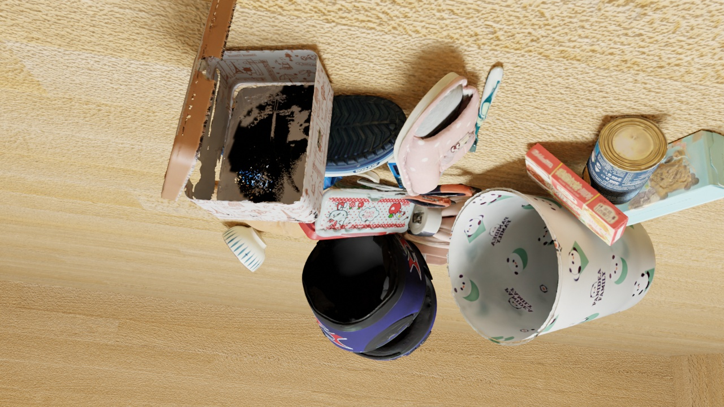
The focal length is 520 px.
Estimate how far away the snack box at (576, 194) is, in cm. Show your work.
Edges: (526, 152), (622, 235)
Real size across the view ≈ 17.0 cm
Apparent size = √((622 - 526)² + (235 - 152)²) = 127 px
Distance from the camera = focal length · real size / apparent size = 520 · 17.0 / 127 = 69.6 cm
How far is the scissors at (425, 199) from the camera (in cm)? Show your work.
Edges: (355, 190), (472, 196)
Real size across the view ≈ 18.6 cm
Apparent size = √((472 - 355)² + (196 - 190)²) = 117 px
Distance from the camera = focal length · real size / apparent size = 520 · 18.6 / 117 = 82.7 cm
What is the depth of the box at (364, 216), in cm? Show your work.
Edges: (301, 223), (411, 215)
Real size across the view ≈ 18.9 cm
Apparent size = √((411 - 301)² + (223 - 215)²) = 110 px
Distance from the camera = focal length · real size / apparent size = 520 · 18.9 / 110 = 89.3 cm
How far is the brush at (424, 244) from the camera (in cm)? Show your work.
Edges: (402, 235), (448, 243)
Real size across the view ≈ 10.6 cm
Apparent size = √((448 - 402)² + (243 - 235)²) = 47 px
Distance from the camera = focal length · real size / apparent size = 520 · 10.6 / 47 = 117.3 cm
